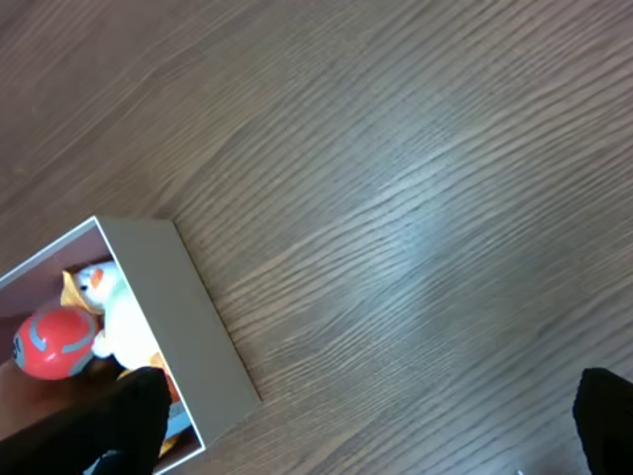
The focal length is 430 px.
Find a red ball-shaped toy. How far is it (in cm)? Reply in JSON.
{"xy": [54, 337], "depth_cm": 33.3}
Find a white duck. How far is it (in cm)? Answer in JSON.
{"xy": [124, 341], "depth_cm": 33.7}
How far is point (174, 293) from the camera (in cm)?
35.5
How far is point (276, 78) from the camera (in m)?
0.390
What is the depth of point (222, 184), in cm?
40.0
